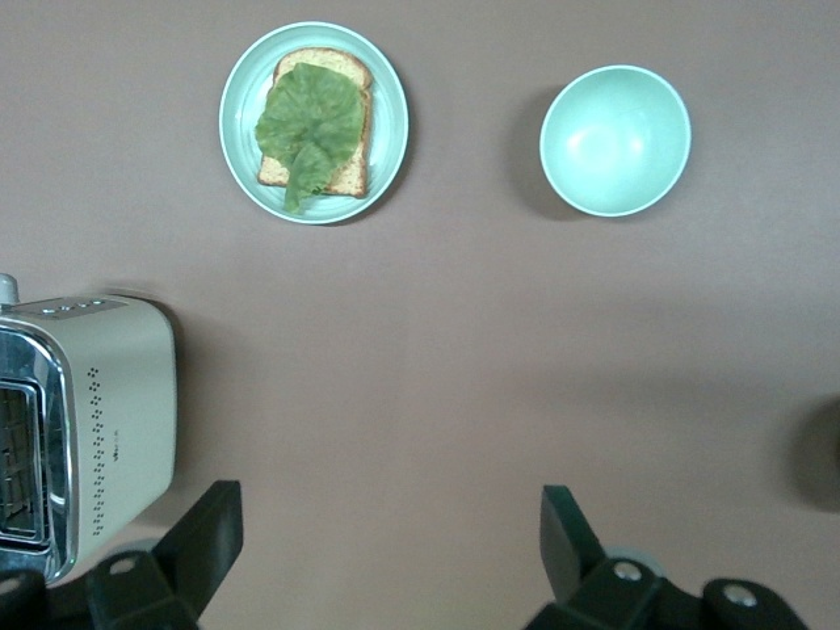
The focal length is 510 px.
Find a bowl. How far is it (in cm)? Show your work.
Location: (614, 139)
Endpoints: (540, 141), (691, 141)
Span in pixels = 691 − 540 = 151 px
True span ≈ 13.8 cm
Distance = focal length × true span ÷ span in pixels = 510 × 13.8 ÷ 151 = 46.6 cm
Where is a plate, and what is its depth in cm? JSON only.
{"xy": [389, 121], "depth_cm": 52.6}
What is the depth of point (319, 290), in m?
0.57
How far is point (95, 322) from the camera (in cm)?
48.5
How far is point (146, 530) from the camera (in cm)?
64.9
